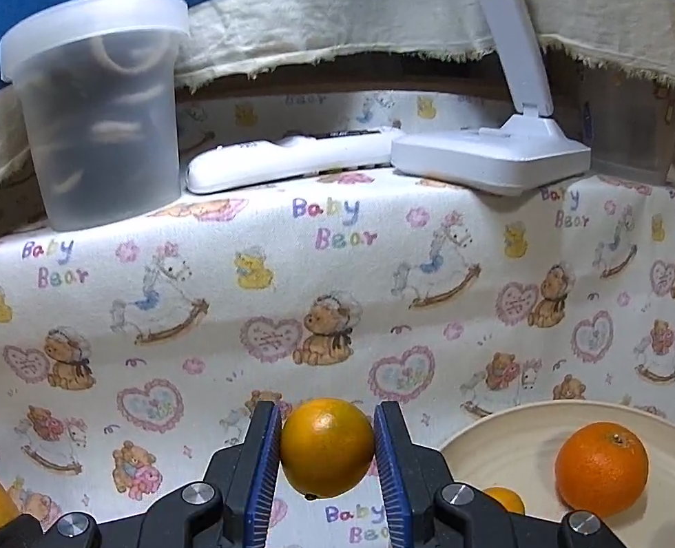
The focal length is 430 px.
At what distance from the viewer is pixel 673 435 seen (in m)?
0.174

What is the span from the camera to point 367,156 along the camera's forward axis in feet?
0.792

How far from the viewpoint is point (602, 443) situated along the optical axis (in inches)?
6.26

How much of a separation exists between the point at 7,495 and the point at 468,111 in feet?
1.247

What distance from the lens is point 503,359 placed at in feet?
0.732

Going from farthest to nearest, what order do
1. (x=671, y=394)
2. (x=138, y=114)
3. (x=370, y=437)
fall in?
(x=671, y=394) → (x=138, y=114) → (x=370, y=437)

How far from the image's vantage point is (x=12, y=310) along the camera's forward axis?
161 millimetres

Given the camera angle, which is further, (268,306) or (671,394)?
(671,394)

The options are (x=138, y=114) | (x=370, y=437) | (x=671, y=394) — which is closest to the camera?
(x=370, y=437)

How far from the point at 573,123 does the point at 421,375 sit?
0.218 m

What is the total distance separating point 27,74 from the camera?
0.463ft

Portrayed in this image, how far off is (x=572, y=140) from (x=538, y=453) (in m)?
0.199

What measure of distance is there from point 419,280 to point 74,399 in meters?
0.190

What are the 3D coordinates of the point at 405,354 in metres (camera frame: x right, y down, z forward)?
(0.035, 0.041, 0.211)

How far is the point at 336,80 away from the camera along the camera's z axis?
0.929 ft

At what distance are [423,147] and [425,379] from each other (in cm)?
12.2

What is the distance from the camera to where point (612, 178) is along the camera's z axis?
237mm

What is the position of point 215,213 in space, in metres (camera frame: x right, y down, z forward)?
(-0.053, -0.027, 0.180)

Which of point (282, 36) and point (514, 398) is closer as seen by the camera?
point (282, 36)

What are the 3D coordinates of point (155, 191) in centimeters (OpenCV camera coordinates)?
(-8.9, -4.2, 19.1)

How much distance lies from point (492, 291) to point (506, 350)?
0.038m

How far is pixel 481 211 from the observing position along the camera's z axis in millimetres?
200
